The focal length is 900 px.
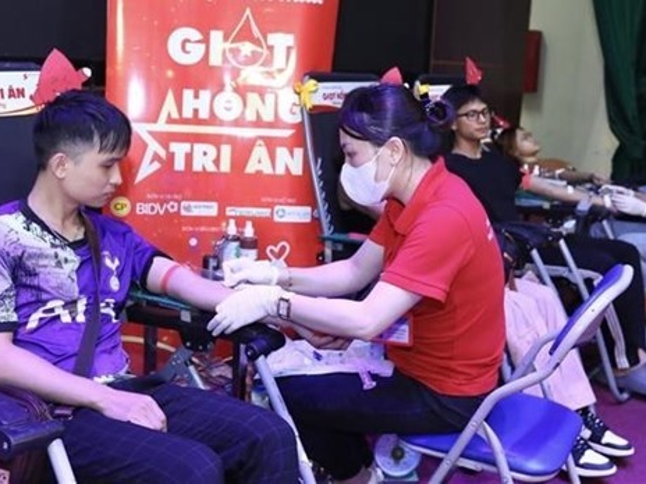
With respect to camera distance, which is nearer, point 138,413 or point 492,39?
point 138,413

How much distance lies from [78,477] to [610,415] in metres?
2.19

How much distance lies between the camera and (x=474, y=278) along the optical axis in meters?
1.89

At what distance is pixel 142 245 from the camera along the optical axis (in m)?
2.09

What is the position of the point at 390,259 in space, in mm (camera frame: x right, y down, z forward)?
(154, 40, 2049)

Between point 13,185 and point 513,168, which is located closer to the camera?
point 13,185

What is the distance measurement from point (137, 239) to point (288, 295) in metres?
0.42

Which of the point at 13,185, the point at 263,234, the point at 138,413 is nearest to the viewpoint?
the point at 138,413

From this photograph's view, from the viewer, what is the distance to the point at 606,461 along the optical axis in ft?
8.91

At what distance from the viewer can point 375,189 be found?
6.58 ft

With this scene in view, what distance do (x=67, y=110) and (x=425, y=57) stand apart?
2779 millimetres

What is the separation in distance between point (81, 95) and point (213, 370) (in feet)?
2.72

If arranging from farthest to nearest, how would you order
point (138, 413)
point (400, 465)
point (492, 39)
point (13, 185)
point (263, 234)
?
point (492, 39) > point (263, 234) > point (400, 465) > point (13, 185) > point (138, 413)

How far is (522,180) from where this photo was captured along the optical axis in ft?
12.2

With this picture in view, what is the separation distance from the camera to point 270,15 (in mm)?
2898

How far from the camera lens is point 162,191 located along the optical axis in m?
2.85

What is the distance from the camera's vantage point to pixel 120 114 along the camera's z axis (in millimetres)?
1857

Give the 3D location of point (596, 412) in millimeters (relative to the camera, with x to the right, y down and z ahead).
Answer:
(981, 612, 3225)

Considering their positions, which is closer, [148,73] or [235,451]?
[235,451]

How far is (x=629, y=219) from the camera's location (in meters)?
4.16

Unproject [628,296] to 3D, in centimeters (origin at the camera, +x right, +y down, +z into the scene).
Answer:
(113, 20, 332)

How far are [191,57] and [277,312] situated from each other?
1215 millimetres

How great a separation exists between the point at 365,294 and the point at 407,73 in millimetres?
2159
